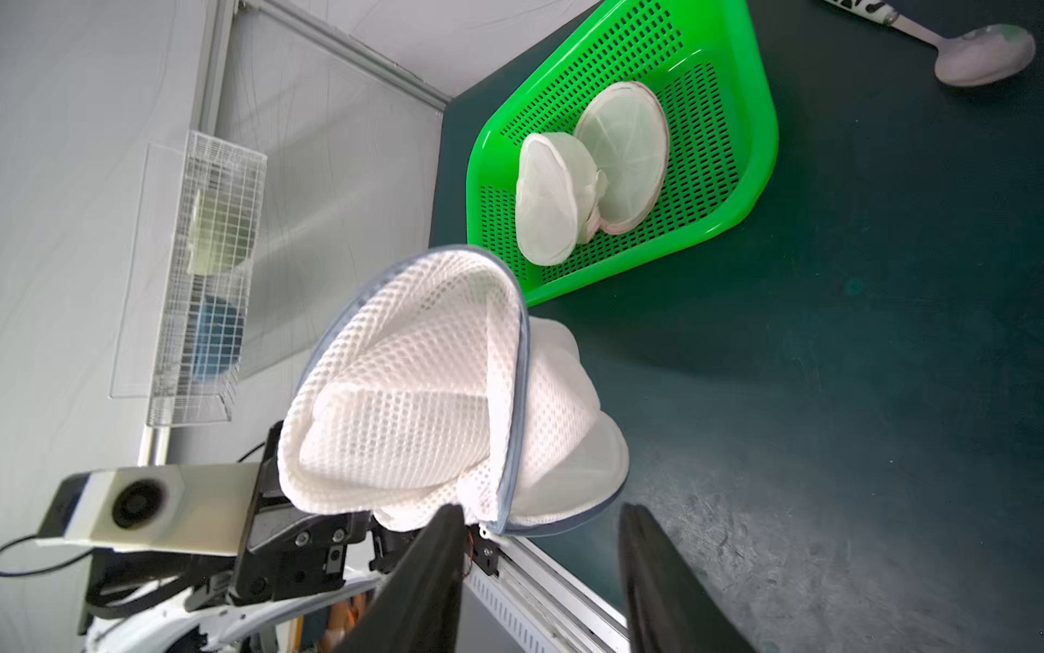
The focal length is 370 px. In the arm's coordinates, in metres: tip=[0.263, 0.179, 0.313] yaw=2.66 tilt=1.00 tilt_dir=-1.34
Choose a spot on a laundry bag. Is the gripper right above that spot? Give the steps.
Laundry bag: at (407, 396)
Spot straight below the gripper: (801, 449)
Gap right in the image ≈ -0.069 m
Gap up in the image ≈ 0.033 m
Image right, in the arm's axes = (cos(yaw), sin(yaw)) = (cos(2.66), sin(2.66)) = (-0.886, 0.463)
Image up, in the arm's axes = (-sin(yaw), cos(yaw)) = (-0.463, -0.886)
Move = gap right * image right + gap up * image up = -0.069 * (-0.886, 0.463) + 0.033 * (-0.463, -0.886) = (0.046, -0.061) m
Target = tip + move = (0.263, 0.179) + (0.046, -0.061) = (0.309, 0.118) m
Length of the move = sqrt(0.046^2 + (-0.061)^2) = 0.076 m
Lined up (within 0.02 m)? 0.076 >= 0.02, so no
